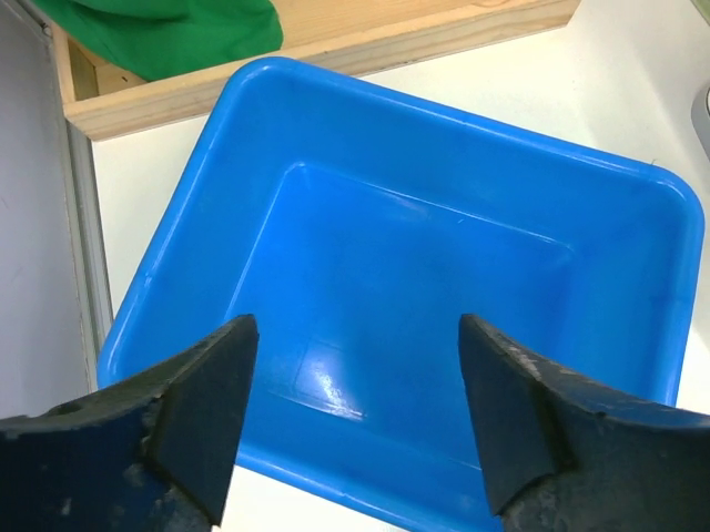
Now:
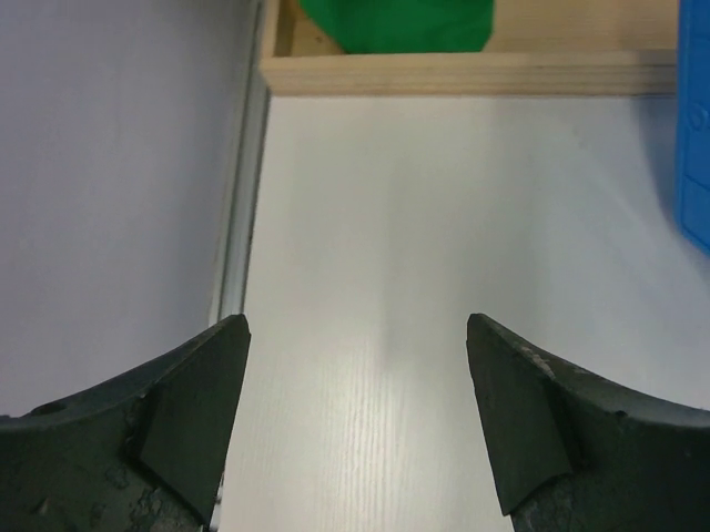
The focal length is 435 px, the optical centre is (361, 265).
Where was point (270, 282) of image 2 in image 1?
hidden
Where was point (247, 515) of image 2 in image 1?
out of view
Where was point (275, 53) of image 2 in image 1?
[77, 97]
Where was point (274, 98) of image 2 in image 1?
[94, 143]
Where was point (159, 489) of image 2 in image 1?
on the gripper
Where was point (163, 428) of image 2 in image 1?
on the gripper
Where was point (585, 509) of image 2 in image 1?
on the gripper
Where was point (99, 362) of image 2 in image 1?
out of view
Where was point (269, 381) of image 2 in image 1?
hidden
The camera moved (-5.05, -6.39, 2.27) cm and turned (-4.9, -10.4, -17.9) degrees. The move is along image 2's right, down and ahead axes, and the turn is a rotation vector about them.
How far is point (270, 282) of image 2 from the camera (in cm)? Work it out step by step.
Match in image 1: hidden, so can't triangulate
Depth ≈ 44.4 cm
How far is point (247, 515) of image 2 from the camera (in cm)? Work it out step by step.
Match in image 1: out of view, so can't triangulate
Depth ≈ 40.9 cm
